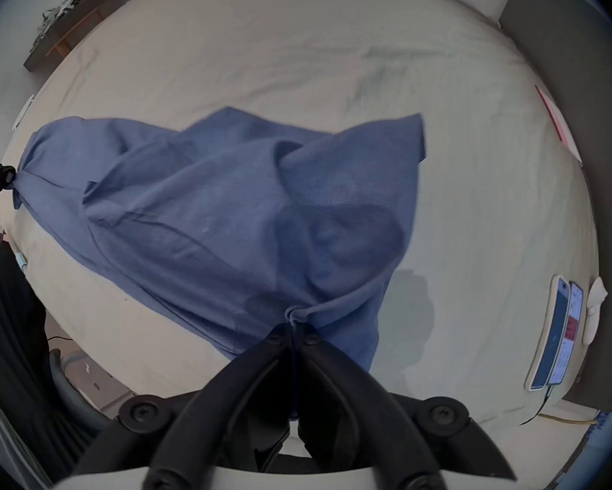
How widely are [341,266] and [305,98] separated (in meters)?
0.15

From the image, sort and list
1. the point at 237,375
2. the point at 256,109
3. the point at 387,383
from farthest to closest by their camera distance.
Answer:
1. the point at 256,109
2. the point at 387,383
3. the point at 237,375

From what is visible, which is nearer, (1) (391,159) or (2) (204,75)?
(1) (391,159)

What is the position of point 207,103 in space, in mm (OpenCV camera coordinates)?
(-96, -139, 165)

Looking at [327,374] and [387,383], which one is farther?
[387,383]

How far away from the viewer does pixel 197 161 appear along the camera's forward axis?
0.481ft

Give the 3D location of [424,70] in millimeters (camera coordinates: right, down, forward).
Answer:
(154, -217, 183)

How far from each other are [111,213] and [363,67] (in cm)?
29.3

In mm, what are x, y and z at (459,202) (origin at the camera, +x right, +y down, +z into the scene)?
(136, -36, 155)

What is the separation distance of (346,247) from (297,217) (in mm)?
38

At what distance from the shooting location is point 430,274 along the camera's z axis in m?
0.14

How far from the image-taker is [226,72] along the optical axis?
0.566 feet

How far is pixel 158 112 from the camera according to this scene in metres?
0.16

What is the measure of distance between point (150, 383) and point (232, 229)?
15.4cm

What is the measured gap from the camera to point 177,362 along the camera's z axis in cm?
13.0

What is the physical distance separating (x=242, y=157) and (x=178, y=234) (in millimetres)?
73

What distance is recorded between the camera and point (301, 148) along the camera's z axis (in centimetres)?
14.7

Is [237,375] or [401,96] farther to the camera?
[401,96]

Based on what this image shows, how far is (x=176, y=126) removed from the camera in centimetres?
16.0

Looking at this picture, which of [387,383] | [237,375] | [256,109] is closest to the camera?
[237,375]

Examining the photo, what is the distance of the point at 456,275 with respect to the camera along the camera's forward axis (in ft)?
0.48

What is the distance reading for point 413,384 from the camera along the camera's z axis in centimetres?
13.2

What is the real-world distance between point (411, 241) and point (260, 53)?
25.8 cm
